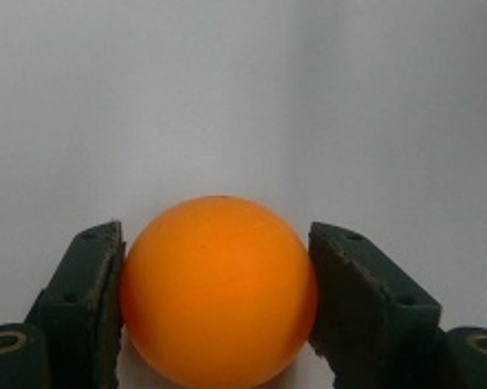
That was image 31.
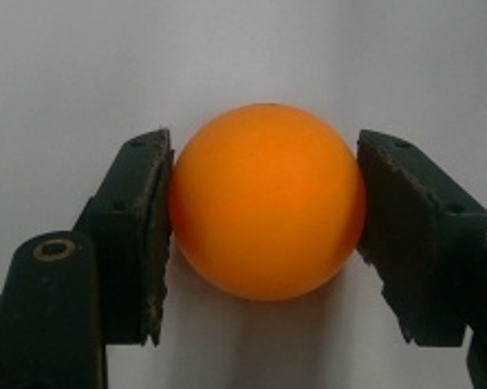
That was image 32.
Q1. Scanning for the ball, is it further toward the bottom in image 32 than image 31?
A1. no

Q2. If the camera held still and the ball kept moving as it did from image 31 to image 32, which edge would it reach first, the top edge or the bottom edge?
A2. the top edge

